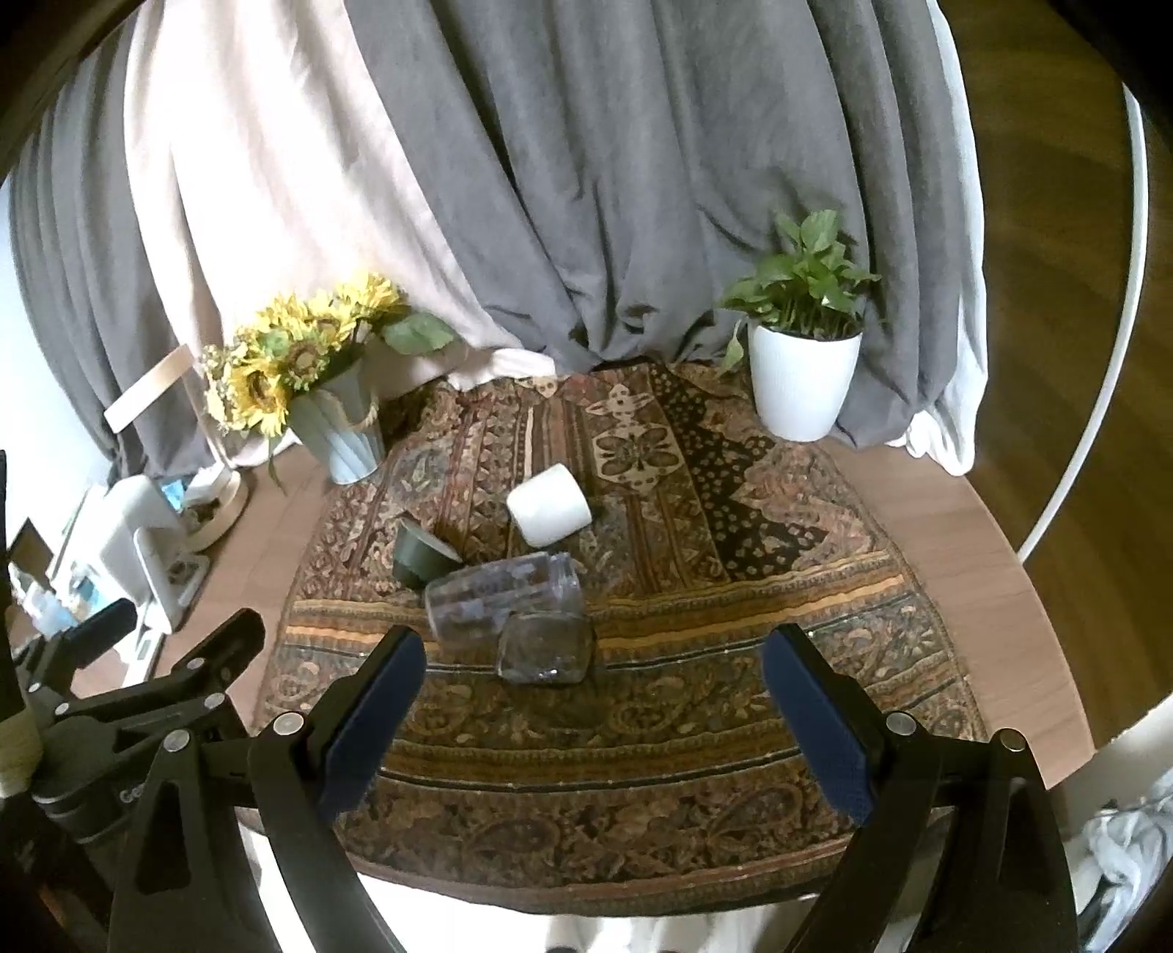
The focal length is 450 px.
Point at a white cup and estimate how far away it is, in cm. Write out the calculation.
Pixel: (548, 507)
Opposite edges: (518, 525), (580, 489)
Size in the image = sqrt((580 - 518)**2 + (525 - 489)**2) = 72 px
True size ~ 6.7 cm
Depth = focal length * true size / size in the image = 450 * 6.7 / 72 = 41.9 cm
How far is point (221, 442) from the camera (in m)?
0.64
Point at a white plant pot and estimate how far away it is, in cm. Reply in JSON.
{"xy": [800, 375], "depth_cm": 44.9}
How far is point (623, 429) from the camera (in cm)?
58.6
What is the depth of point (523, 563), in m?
0.36
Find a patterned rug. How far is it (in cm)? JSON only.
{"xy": [649, 789], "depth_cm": 26.9}
